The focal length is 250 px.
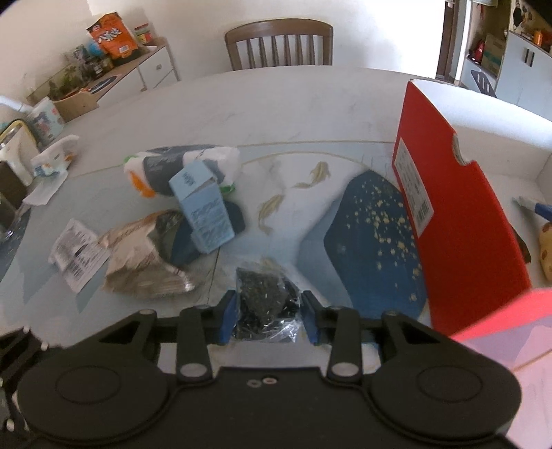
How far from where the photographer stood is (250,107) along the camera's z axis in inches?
14.73

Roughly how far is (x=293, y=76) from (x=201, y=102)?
0.186m

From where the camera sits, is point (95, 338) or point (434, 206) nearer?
point (95, 338)

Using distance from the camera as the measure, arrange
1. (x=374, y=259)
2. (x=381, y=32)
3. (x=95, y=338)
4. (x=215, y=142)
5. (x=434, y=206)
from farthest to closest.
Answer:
(x=381, y=32)
(x=215, y=142)
(x=374, y=259)
(x=434, y=206)
(x=95, y=338)

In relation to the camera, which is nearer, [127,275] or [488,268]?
[488,268]

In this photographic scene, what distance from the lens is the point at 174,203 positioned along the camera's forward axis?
272mm

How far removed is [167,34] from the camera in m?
0.837

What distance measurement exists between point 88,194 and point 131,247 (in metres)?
0.211

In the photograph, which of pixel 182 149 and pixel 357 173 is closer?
pixel 182 149

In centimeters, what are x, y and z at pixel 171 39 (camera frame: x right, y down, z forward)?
(-45.8, -90.4, 86.4)

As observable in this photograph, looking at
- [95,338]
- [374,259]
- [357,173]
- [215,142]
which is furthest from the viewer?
[215,142]

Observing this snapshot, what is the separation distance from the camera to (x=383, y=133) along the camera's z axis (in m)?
0.304

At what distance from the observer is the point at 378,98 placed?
1.190 ft

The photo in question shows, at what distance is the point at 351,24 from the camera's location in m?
0.786

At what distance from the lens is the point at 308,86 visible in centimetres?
40.1

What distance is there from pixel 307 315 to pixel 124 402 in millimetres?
87

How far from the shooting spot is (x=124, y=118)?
0.442m

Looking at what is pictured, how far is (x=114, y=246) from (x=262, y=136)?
22.8cm

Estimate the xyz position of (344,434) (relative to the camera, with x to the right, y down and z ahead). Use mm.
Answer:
(14, 39, 37)

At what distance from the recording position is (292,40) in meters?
0.878

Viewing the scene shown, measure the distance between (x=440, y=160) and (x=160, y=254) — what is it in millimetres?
234

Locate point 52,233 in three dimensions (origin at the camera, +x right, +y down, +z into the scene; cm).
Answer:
(-32.5, -0.2, 28.0)

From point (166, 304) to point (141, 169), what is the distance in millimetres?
126
